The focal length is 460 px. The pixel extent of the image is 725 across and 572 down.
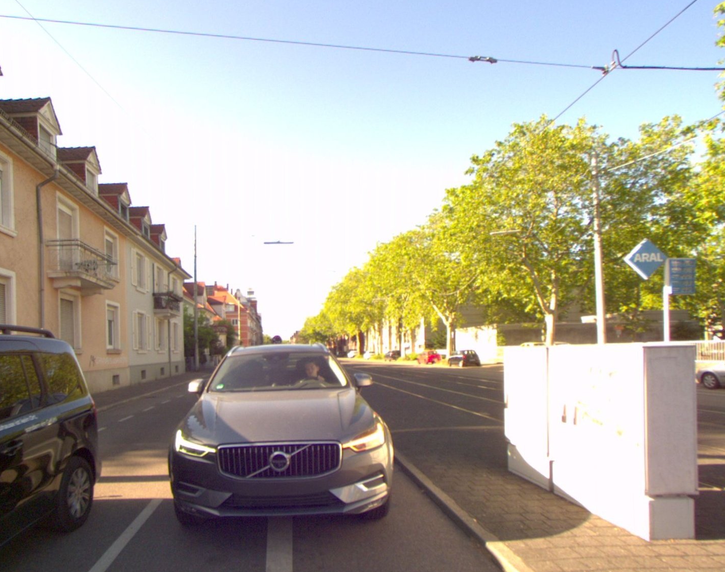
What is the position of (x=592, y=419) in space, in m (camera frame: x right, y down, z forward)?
(1.79, 1.10, 4.01)

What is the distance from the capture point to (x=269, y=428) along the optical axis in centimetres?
361

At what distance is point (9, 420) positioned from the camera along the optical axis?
9.52 ft

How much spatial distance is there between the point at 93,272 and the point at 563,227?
1209 inches

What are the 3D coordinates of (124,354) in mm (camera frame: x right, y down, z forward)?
(-11051, 3062, 19440)

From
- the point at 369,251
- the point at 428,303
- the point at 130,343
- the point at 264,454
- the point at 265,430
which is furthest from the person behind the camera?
the point at 369,251

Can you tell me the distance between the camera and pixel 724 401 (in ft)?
49.0

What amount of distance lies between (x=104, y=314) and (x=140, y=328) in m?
5.60

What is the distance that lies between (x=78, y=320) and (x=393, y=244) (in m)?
40.3

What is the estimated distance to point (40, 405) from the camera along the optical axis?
3212 mm

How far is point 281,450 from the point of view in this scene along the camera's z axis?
10.8ft

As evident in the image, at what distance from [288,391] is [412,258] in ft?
124

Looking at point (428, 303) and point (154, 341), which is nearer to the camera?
point (154, 341)

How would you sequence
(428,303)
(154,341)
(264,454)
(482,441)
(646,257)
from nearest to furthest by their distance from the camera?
1. (264,454)
2. (482,441)
3. (154,341)
4. (646,257)
5. (428,303)

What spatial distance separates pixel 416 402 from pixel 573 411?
9522 millimetres

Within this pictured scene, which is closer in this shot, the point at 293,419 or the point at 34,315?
the point at 293,419

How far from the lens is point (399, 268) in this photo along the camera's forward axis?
153 ft

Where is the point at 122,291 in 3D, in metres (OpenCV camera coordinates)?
(-11.09, 0.14, 19.70)

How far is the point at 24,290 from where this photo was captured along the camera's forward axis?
11.7 meters

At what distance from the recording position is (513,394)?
17.4ft

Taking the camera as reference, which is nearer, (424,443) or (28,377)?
(28,377)

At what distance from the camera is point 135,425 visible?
397 inches

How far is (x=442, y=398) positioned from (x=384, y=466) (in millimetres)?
10834
